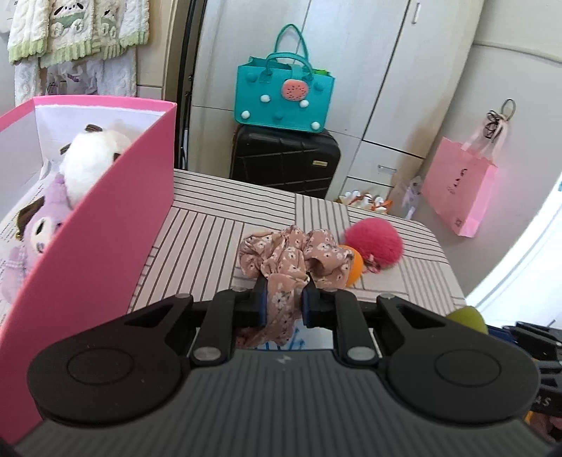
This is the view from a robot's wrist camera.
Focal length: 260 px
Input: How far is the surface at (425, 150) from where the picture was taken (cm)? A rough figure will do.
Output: 107cm
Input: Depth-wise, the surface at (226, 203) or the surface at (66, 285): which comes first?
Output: the surface at (66, 285)
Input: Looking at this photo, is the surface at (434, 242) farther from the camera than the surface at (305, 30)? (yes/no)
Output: no
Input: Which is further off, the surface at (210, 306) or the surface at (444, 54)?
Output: the surface at (444, 54)
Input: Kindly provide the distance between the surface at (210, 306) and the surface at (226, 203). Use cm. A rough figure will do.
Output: 22cm
